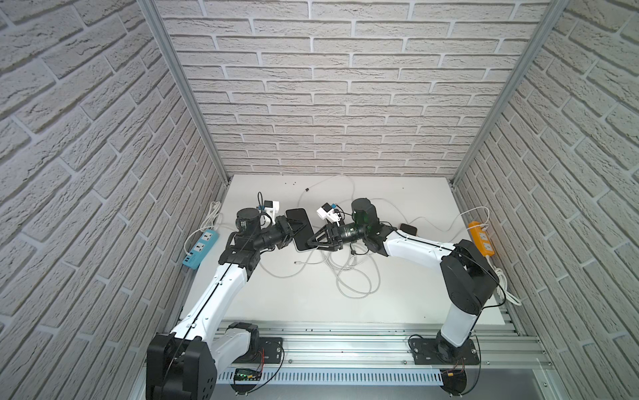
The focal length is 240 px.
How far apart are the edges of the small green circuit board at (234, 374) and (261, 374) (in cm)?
8.6
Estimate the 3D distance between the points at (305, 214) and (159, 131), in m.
0.54
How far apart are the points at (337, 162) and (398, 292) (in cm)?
63.8
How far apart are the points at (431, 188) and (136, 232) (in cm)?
118.7
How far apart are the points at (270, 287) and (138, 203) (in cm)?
50.6
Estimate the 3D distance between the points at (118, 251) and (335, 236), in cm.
57.1
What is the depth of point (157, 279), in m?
0.78
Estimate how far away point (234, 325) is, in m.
0.67
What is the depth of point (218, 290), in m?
0.50
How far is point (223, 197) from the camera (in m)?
1.21
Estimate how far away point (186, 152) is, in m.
0.92
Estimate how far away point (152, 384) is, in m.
0.39
